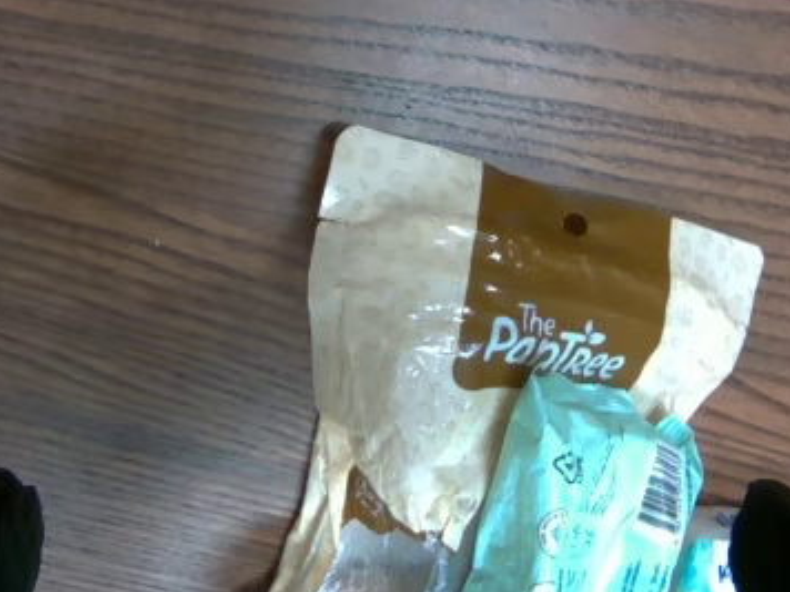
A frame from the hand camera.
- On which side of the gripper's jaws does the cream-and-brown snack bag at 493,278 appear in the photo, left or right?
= right
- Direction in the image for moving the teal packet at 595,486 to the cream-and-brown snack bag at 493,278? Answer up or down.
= up
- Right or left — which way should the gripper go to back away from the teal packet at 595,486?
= left
